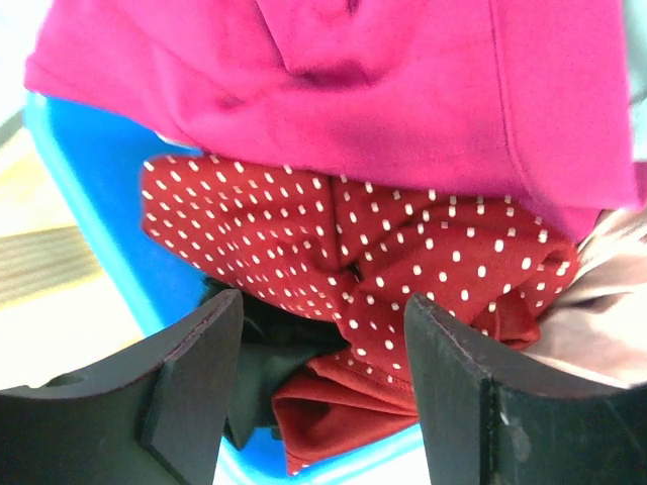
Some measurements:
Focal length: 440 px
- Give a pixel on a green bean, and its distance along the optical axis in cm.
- I can't see the green bean here.
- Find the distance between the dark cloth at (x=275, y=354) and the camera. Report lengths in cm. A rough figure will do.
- 27 centimeters.
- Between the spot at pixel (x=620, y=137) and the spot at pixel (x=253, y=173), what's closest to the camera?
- The spot at pixel (x=620, y=137).
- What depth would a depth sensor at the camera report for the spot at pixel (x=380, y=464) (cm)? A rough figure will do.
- 24 centimeters.
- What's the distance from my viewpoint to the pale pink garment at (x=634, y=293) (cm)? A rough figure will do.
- 19 centimeters.
